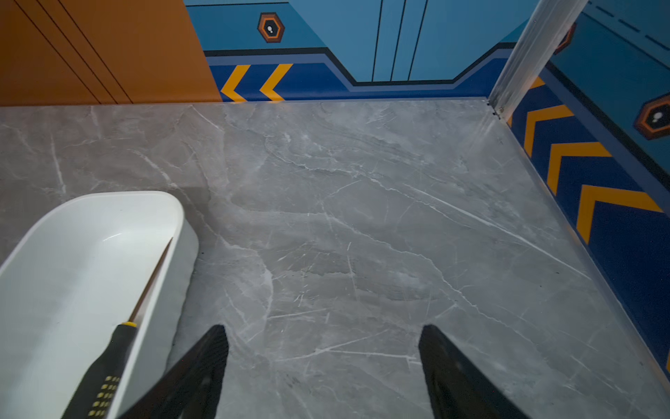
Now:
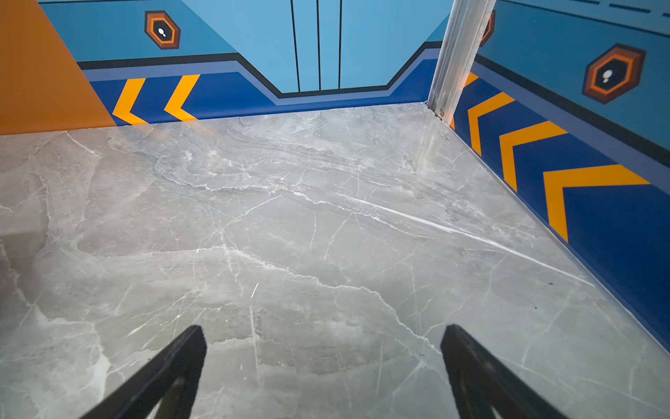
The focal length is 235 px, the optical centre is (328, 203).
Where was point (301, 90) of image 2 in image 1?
[374, 80]
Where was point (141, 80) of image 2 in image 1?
[247, 66]
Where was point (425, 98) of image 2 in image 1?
[487, 94]
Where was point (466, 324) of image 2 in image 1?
[489, 288]
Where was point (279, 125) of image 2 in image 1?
[354, 114]
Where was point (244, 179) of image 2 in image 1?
[332, 163]
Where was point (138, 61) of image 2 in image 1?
[247, 52]
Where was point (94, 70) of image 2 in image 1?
[214, 57]
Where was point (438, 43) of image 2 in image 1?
[511, 44]
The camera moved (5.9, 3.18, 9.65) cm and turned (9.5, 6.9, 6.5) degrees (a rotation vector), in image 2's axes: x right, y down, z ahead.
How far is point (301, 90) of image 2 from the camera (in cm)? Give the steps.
Match in image 1: (374, 80)
Lens distortion: small, but non-square pixels can throw off triangulation
Depth ≈ 41.9 cm
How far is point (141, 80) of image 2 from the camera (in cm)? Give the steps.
Match in image 1: (247, 66)
Lens distortion: small, but non-square pixels can throw off triangulation
Depth ≈ 37.2 cm
